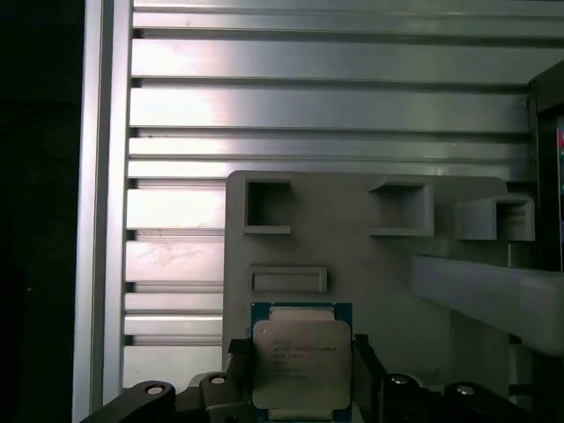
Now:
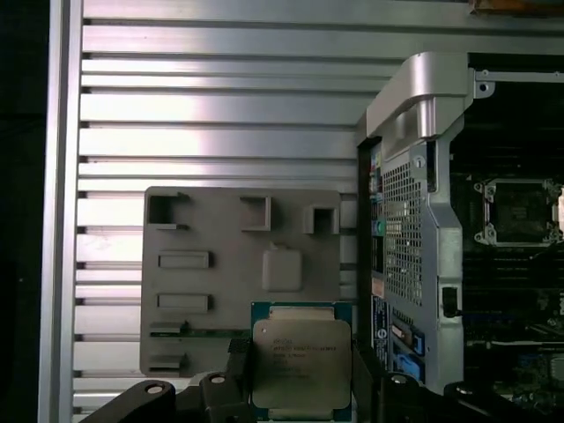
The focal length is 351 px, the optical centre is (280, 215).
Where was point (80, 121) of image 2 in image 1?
[131, 79]
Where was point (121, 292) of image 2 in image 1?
[191, 326]
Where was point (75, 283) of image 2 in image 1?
[123, 313]
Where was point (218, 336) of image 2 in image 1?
hidden
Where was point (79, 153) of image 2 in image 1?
[130, 124]
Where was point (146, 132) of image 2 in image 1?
[227, 94]
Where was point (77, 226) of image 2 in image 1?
[126, 229]
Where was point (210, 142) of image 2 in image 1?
[320, 108]
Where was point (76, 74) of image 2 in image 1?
[125, 12]
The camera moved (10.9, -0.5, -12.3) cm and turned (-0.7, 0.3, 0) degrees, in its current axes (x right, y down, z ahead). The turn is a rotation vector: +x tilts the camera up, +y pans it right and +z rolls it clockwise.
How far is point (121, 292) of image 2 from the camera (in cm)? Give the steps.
In image 1: (191, 326)
Lens distortion: small
Corrected for the turn = (191, 326) rotated by (0.7, -0.3, 0) degrees = (189, 321)
Parallax in x = 189 - 121 = 68 px
Pixels from centre = 189 - 280 = -91 px
Depth = (focal length · move right - pixels from centre · move ahead) / parallax = (351 · 10.9 - (-91) · (-12.3)) / 68 = (3825.9 - 1119.3) / 68 = 2706.6 / 68 = 39.8 cm
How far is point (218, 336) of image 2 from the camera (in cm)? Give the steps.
In image 1: hidden, so can't triangulate
Depth ≈ 37.9 cm
